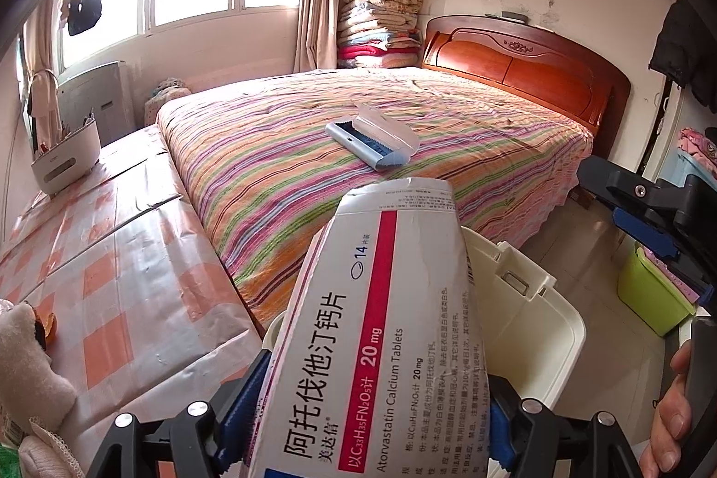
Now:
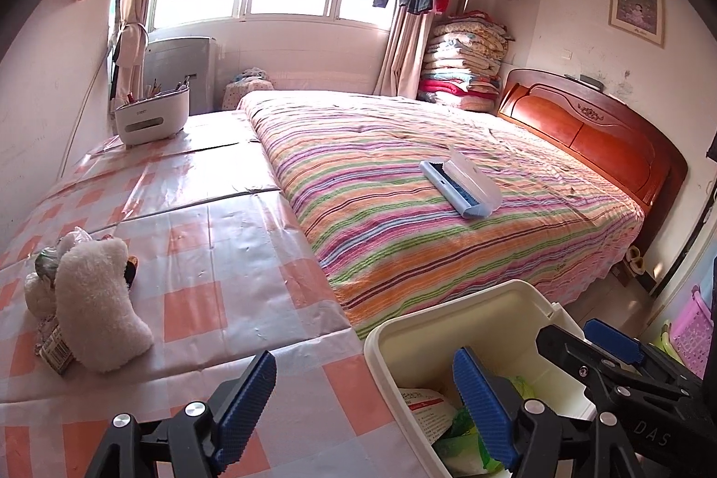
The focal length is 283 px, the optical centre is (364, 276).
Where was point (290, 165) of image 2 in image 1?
[196, 166]
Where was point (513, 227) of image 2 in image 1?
[440, 168]
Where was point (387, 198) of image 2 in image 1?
[288, 172]
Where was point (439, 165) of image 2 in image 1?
[348, 123]
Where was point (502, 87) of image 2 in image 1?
[423, 38]
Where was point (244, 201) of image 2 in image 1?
[146, 219]
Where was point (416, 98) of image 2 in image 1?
[336, 67]
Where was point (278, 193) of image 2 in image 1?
[178, 200]
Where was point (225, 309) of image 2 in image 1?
[130, 340]
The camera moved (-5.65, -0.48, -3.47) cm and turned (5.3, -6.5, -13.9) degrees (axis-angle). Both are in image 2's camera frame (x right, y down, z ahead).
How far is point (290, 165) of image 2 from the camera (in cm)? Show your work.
Match in image 1: (196, 166)
Lens distortion: too large to triangulate
Depth ~ 47.3 cm
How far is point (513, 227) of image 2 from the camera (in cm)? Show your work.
Match in image 1: (440, 168)
Lens distortion: too large to triangulate
Depth ~ 39.2 cm
